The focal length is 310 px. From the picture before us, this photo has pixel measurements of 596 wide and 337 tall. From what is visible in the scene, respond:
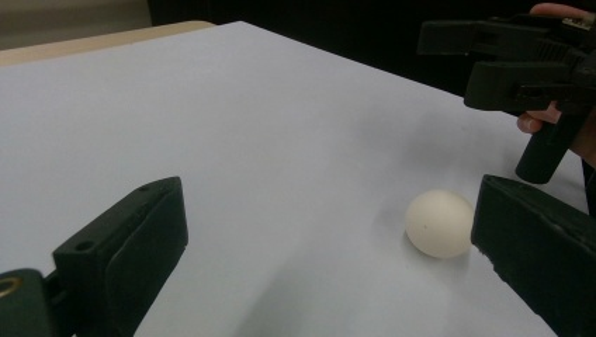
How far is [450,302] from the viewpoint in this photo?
16.9cm

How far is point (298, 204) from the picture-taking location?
21.0cm

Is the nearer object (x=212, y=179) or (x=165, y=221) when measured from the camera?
(x=165, y=221)

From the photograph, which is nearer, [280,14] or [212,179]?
[212,179]

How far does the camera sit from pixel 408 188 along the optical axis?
23.9cm

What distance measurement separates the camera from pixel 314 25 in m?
0.907

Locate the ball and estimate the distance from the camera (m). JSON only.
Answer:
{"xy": [439, 223], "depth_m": 0.168}

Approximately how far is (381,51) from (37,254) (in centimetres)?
83.0

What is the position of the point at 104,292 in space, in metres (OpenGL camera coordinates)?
(-0.036, -0.023, -0.056)

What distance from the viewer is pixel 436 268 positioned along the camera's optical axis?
0.185 meters

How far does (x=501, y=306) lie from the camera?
171 mm

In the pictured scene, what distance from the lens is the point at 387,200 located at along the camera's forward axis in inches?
8.88

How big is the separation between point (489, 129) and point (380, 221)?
216mm

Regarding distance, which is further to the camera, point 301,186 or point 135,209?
point 301,186

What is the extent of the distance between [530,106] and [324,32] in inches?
32.67

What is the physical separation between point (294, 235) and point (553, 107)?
0.606 ft

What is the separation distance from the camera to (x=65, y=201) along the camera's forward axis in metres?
0.184

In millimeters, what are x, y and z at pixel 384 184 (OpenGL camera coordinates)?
(68, -12, -239)
